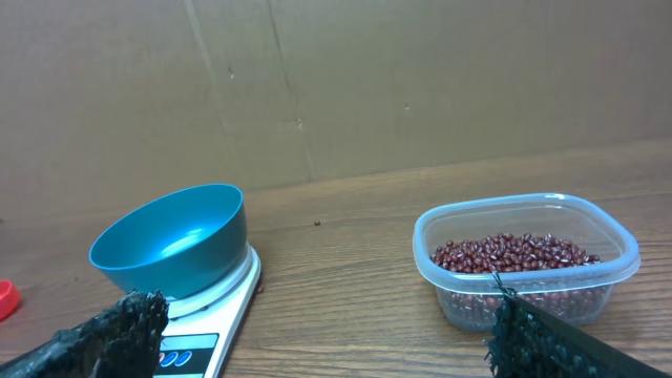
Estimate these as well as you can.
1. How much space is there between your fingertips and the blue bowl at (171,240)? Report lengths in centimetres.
41 centimetres
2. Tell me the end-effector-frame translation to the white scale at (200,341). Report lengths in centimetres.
13 centimetres to the left, then 19 centimetres down, then 16 centimetres forward
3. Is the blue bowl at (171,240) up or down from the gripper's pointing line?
down
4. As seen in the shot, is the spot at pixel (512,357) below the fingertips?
yep
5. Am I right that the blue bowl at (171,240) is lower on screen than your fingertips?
nope
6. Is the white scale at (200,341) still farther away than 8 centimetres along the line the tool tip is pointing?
yep
